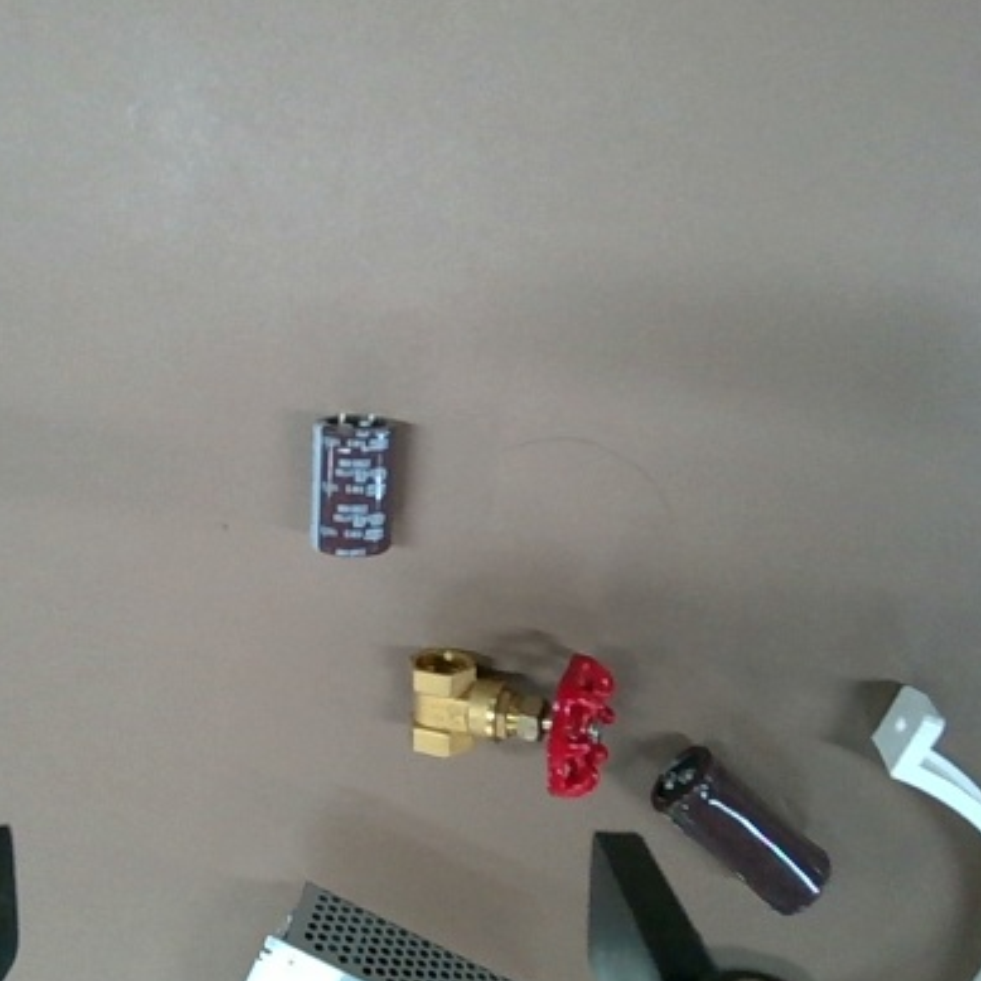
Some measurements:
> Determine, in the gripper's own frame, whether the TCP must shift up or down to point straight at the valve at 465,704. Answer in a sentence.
To aim directly at the valve at 465,704, the end effector must shift, in its own frame, down.
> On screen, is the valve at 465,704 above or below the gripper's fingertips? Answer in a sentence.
In the picture, the valve at 465,704 is above the gripper's fingertips.
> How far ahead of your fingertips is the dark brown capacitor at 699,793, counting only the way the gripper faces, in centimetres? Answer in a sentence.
The dark brown capacitor at 699,793 lies ahead of the gripper tips, along the gripper axis, by 17.8 cm.
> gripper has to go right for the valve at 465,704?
Yes
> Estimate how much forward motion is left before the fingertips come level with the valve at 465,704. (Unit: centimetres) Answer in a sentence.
The fingertips would come level with the valve at 465,704 after a forward move of 19.2 cm.
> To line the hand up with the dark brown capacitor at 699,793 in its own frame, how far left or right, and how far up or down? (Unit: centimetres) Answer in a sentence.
To center the dark brown capacitor at 699,793 on the tool axis, the gripper moves 12.9 cm right and 5.2 cm down.
